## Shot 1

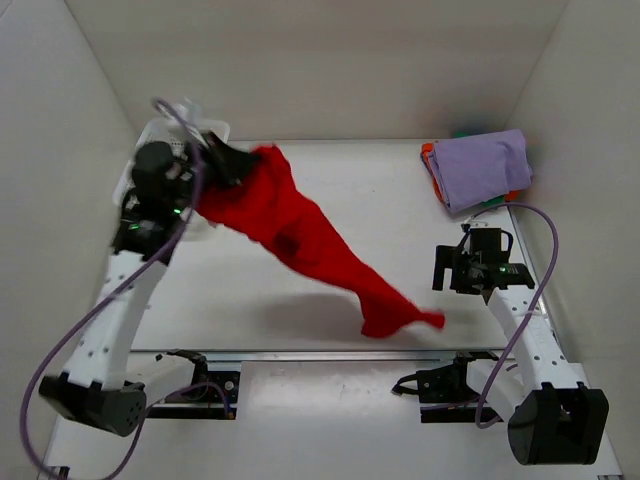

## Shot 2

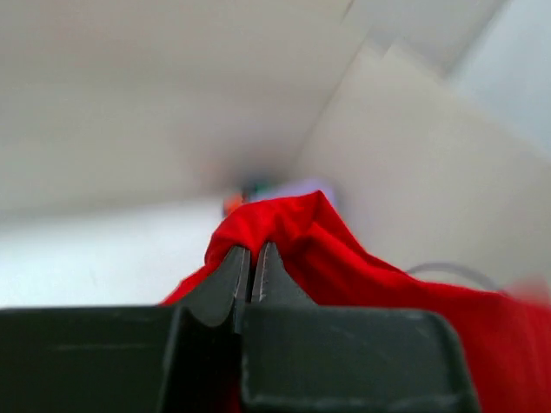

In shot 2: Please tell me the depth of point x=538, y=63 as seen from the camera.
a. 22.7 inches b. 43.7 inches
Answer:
b. 43.7 inches
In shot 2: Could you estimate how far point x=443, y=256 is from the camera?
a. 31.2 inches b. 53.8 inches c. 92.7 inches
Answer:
a. 31.2 inches
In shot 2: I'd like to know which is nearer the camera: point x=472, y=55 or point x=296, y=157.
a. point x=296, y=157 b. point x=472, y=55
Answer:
a. point x=296, y=157
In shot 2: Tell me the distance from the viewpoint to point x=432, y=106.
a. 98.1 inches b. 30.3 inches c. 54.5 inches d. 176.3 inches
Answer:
b. 30.3 inches
